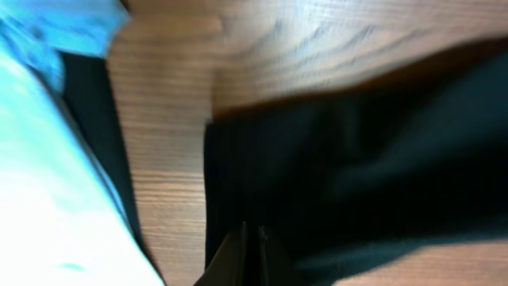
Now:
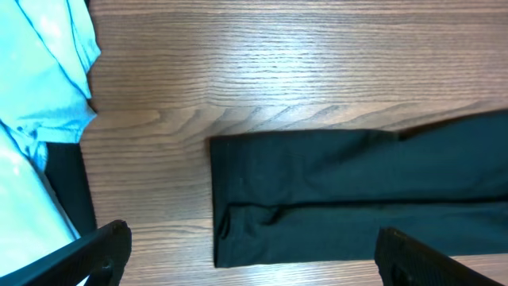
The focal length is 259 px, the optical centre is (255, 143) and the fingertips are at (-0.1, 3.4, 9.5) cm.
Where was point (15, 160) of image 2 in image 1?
[17, 73]
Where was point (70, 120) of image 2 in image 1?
[92, 20]
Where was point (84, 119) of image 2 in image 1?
[112, 21]
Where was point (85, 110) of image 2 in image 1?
[114, 6]
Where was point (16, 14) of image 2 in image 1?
out of view
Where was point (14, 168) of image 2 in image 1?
[17, 84]
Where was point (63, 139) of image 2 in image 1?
[81, 47]
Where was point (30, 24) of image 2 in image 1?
out of view
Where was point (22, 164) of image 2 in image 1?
[28, 81]
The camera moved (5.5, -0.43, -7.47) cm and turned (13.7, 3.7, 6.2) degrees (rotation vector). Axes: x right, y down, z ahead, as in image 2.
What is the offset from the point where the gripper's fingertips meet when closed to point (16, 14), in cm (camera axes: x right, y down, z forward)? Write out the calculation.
In image 1: out of view, so can't triangulate
Depth by eye: about 20.2 cm
Right of the camera: about -18.8 cm
Down from the camera: about -10.2 cm
From the fingertips = (right, down, depth) - fingertips = (-18.8, -10.2, 20.2) - (-0.1, 3.4, 9.5) = (-18.7, -13.6, 10.7) cm
If I closed now, would that point be between the fingertips? no
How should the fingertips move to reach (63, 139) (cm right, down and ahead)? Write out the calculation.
In image 1: (81, 47)
Lens distortion: small
Corrected for the turn = (81, 47) rotated by (-13.7, -3.7, -6.2) degrees = (59, 130)
Disparity in y = 130 - 139 = -9 px, too small to triangulate
Depth by eye: about 23.7 cm
Right of the camera: about -17.8 cm
Down from the camera: about -0.4 cm
From the fingertips = (right, down, depth) - fingertips = (-17.8, -0.4, 23.7) - (-0.1, 3.4, 9.5) = (-17.7, -3.8, 14.2) cm
If I closed now, would that point be between the fingertips? no
